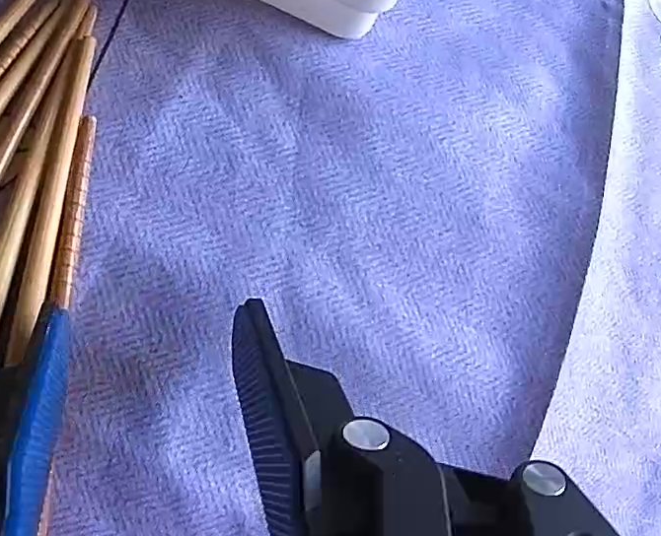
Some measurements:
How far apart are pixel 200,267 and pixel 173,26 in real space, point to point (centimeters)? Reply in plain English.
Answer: About 7.0 centimetres, straight-line.
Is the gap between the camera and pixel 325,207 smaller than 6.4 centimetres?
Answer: no
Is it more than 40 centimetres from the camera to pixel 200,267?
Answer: no
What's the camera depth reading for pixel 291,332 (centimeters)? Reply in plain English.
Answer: 14.5 centimetres from the camera.
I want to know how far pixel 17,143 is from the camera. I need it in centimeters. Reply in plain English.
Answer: The camera is 13.4 centimetres from pixel 17,143.
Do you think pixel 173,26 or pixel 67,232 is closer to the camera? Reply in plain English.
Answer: I'd say pixel 67,232.
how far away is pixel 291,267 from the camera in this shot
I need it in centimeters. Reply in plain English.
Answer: It's 14.9 centimetres away.
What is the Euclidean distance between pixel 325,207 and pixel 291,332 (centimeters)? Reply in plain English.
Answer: It comes to 3.4 centimetres.
